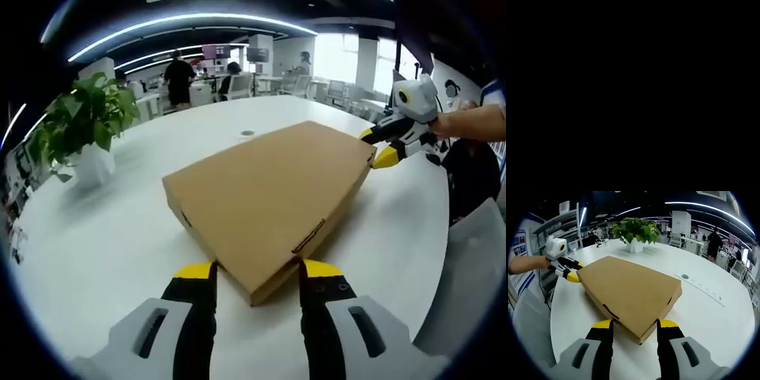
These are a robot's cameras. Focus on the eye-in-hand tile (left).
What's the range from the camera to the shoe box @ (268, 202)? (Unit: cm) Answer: About 13.0 centimeters from the camera.
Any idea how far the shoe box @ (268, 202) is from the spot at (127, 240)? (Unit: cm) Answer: About 24.2 centimeters apart.
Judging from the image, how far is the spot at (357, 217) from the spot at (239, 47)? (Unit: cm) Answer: Straight line: 702.2 centimeters.
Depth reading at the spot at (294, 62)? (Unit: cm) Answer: Approximately 469.2 centimeters.
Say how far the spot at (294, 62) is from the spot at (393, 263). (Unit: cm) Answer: My estimate is 657.1 centimeters.
